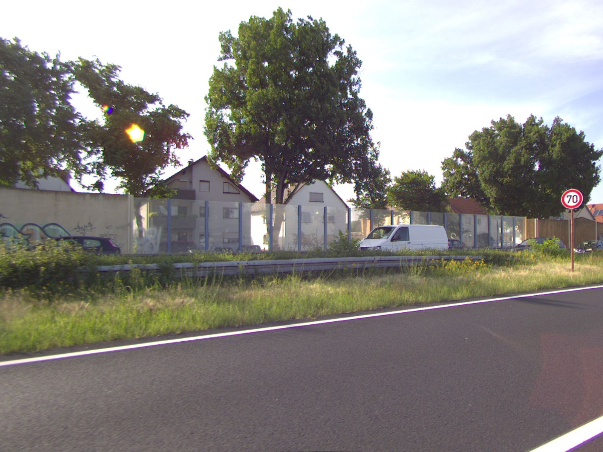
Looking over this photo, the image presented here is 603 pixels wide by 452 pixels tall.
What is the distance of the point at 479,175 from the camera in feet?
125

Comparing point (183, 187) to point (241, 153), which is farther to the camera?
point (183, 187)

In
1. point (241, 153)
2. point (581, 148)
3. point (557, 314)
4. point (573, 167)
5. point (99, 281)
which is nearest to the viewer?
point (557, 314)

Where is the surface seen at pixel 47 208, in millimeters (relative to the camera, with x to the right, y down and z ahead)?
(-11310, -773, 17342)

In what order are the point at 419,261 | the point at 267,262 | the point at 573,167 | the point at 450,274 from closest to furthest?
the point at 267,262, the point at 450,274, the point at 419,261, the point at 573,167

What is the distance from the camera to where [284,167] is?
27.1 m

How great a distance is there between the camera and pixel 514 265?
12.1 m

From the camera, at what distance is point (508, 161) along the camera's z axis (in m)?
36.1

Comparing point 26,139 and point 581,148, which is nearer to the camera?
point 26,139

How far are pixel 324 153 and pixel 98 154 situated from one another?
580 inches

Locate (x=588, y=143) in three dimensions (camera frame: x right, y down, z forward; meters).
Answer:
(28.60, -7.94, 35.40)

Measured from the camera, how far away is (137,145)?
20986 millimetres

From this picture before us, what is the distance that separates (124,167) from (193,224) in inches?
722

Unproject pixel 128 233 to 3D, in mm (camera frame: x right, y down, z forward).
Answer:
(-8478, 352, 18873)

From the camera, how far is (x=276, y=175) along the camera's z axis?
27.9 metres

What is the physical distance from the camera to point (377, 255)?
10.6 m

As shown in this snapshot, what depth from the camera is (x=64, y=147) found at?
20.1m

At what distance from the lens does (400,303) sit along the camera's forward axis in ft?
24.1

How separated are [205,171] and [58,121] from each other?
2165 centimetres

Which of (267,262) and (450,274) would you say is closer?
(267,262)

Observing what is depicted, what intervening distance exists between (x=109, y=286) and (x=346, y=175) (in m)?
26.0

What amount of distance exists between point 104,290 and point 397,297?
5604mm

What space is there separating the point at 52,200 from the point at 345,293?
1580cm
